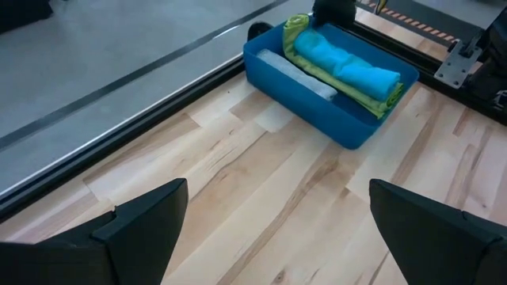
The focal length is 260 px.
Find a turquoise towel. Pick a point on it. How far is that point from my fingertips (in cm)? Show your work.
Where the fingertips would meet: at (279, 189), depth ≈ 11.0 cm
Turquoise towel: at (374, 80), depth ≈ 38.7 cm
Forward = object depth - fingertip depth = 38.7 - 11.0 = 27.7 cm
Right of the fingertips ≈ 17.0 cm
Down from the fingertips ≈ -11.7 cm
Straight-line distance = √(forward² + right² + down²) = √(27.7² + 17.0² + (-11.7)²) = 34.5 cm
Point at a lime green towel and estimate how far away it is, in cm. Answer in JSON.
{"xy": [298, 22], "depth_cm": 45.6}
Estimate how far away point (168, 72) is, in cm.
169.6
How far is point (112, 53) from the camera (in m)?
1.764
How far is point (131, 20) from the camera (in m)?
2.020
